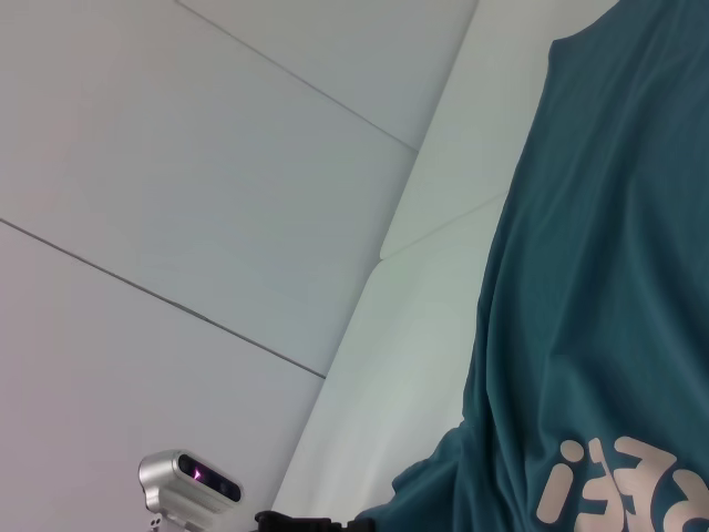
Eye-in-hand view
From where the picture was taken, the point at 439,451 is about 516 millimeters away.
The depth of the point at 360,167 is 1027 millimeters.
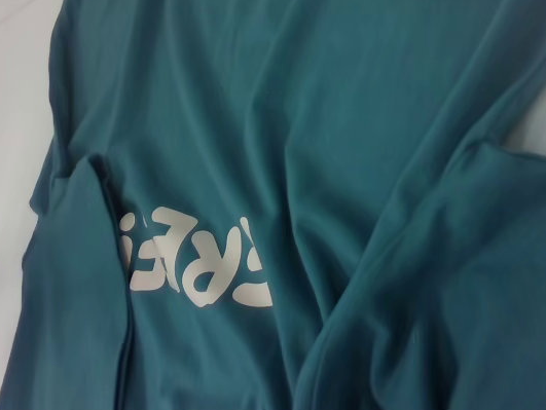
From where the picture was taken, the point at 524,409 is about 209 millimeters away.
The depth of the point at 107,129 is 473 millimeters.
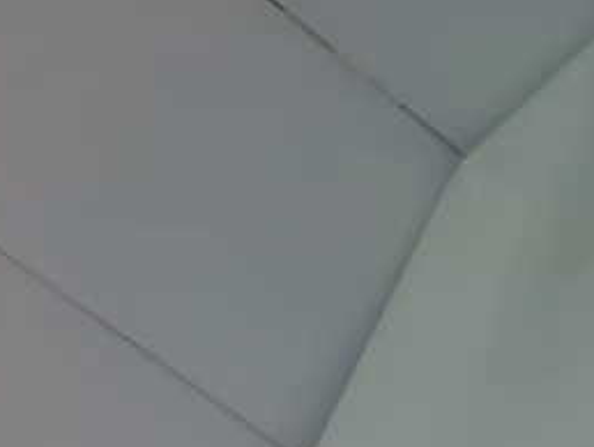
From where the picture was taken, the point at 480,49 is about 1285 millimeters away.
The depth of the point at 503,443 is 779 millimeters.
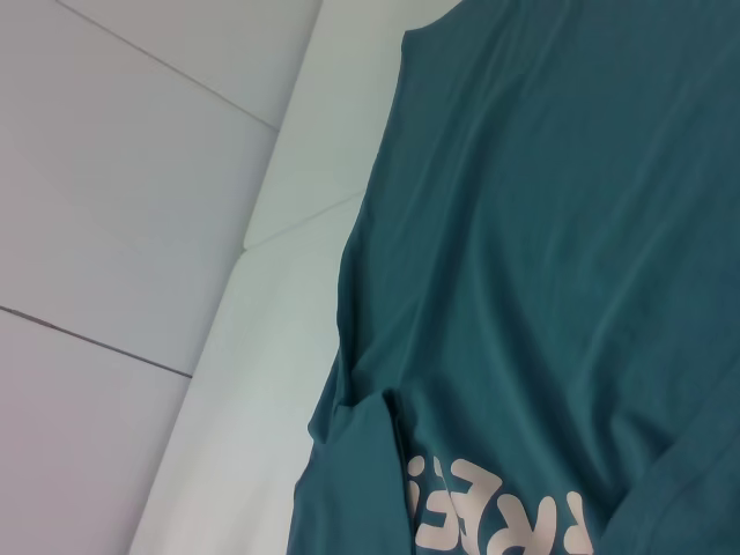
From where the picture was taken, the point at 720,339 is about 309 millimeters away.
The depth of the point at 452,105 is 603 millimeters.
